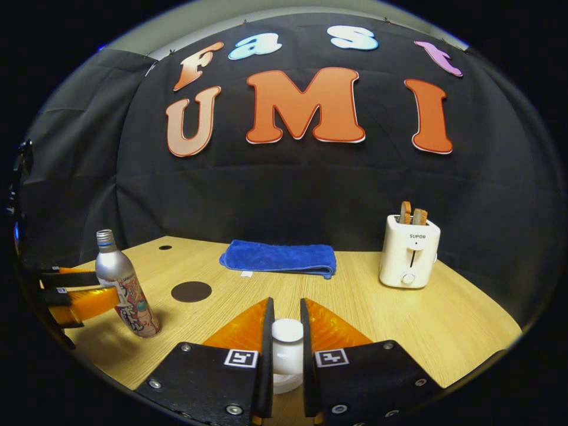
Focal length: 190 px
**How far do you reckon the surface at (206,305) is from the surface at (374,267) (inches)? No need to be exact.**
18 inches

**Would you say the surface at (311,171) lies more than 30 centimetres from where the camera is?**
Yes

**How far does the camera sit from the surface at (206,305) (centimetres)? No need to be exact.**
31 centimetres

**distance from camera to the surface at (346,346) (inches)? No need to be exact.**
3 inches

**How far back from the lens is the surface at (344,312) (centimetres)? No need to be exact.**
30 centimetres

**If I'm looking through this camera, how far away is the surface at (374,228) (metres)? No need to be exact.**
0.55 metres

